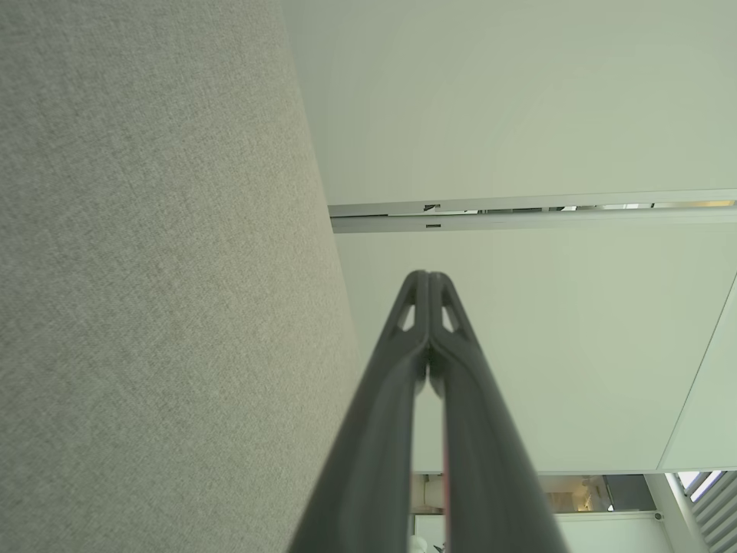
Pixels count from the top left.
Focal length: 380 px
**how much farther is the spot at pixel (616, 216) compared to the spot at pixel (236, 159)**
In this image, the spot at pixel (616, 216) is behind the spot at pixel (236, 159) by roughly 0.388 m.

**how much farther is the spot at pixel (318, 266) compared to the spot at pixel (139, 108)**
In this image, the spot at pixel (318, 266) is behind the spot at pixel (139, 108) by roughly 0.235 m.

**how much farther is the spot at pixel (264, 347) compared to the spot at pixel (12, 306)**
In this image, the spot at pixel (264, 347) is behind the spot at pixel (12, 306) by roughly 0.161 m.

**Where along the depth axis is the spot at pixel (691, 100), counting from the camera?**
Seen from the camera, the spot at pixel (691, 100) lies at a depth of 0.540 m.

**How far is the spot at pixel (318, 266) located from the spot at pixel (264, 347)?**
Taking depth into account, the spot at pixel (318, 266) and the spot at pixel (264, 347) are 0.139 m apart.

